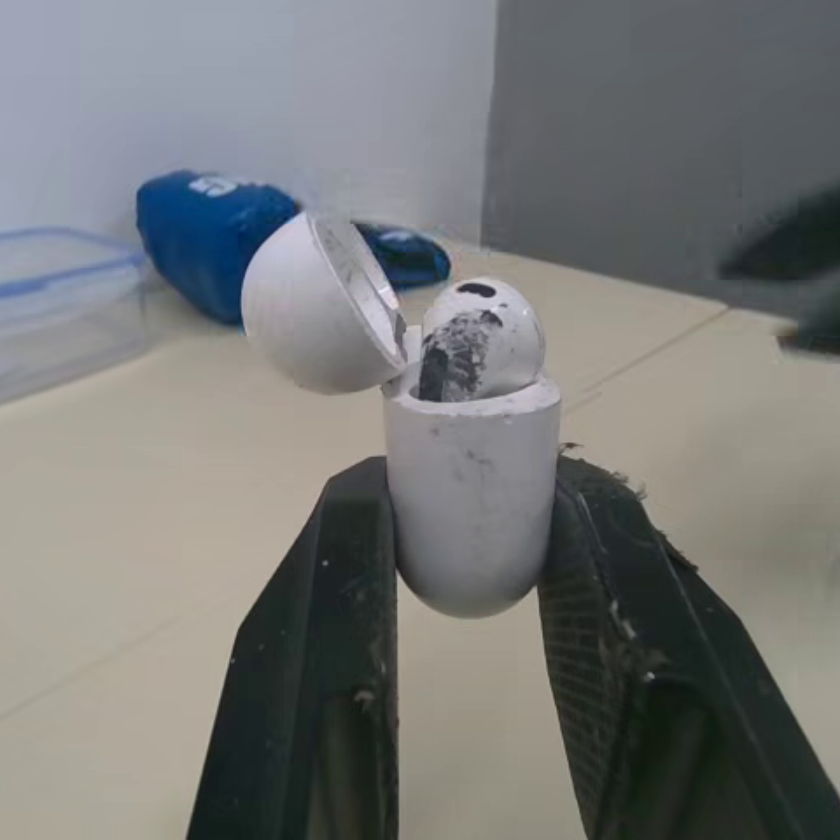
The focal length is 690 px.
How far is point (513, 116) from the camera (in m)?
0.888
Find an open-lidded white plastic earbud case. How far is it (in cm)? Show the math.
Location: (469, 464)
Edge pixels: (307, 214), (538, 571)
Span in pixels = √((538 − 307)² + (571 − 214)²) = 425 px
Physical span ≈ 4.8 cm
Distance from the camera = focal length × physical span ÷ span in pixels = 690 × 4.8 ÷ 425 = 7.8 cm
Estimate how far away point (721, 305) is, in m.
0.669
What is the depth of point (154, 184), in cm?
58.3
